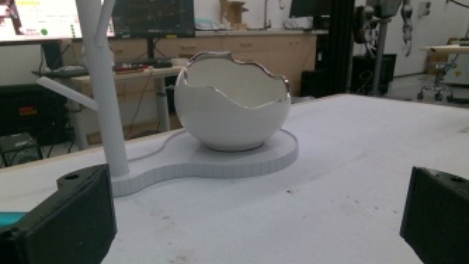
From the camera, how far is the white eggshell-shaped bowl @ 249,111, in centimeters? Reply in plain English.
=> The depth of the white eggshell-shaped bowl @ 249,111 is 30.9 cm.
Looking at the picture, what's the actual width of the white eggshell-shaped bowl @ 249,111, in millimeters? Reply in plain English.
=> To fit around the white eggshell-shaped bowl @ 249,111, the fingers should spread 125 mm.
